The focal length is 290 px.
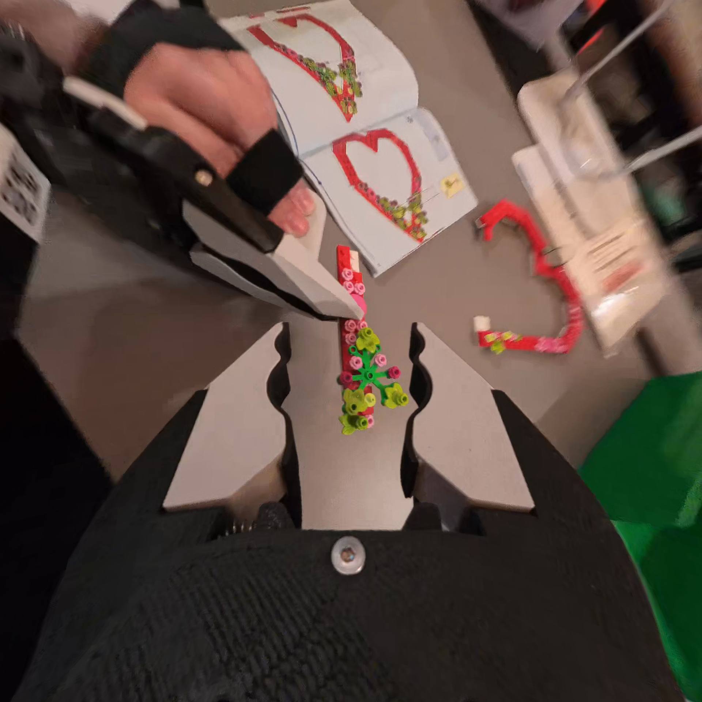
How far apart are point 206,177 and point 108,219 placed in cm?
8.3

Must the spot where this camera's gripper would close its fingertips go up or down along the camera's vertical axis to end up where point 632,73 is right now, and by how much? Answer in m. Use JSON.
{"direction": "up", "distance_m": 1.096}

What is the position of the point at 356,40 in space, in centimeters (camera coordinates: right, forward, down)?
(0.5, 28.1, -29.6)

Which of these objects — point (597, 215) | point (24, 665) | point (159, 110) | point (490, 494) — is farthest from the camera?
point (597, 215)

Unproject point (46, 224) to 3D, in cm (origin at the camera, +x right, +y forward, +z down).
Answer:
(-19.0, 18.4, -7.9)

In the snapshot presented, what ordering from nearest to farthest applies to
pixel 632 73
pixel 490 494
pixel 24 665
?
pixel 490 494, pixel 24 665, pixel 632 73

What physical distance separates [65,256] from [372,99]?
286 millimetres

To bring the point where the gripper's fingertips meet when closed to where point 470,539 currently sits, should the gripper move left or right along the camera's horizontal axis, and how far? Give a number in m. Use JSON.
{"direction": "right", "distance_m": 0.022}

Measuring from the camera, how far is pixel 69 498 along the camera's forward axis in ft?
0.552

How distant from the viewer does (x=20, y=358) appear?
16.9 cm

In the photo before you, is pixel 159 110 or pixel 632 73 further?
pixel 632 73

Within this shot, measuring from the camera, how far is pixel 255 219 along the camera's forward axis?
0.127 metres

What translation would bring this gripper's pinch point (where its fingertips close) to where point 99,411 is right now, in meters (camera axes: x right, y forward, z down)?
(-0.153, 0.027, 0.050)

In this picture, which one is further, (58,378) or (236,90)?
(58,378)

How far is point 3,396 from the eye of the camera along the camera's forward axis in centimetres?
16.4

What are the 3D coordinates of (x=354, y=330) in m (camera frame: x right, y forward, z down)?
(0.002, 0.176, -0.012)

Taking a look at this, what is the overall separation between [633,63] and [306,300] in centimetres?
188.0

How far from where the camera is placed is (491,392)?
0.091 meters

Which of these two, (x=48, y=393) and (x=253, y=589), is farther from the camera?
(x=48, y=393)

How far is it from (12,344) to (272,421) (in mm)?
195

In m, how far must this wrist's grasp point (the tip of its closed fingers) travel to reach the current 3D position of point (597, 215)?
0.481

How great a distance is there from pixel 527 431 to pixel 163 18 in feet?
0.685

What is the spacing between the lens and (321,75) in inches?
9.98

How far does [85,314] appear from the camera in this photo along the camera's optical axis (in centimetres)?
18.5

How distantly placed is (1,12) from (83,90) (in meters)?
0.081

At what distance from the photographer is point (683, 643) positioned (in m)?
0.309

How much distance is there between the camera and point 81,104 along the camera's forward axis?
0.358 ft
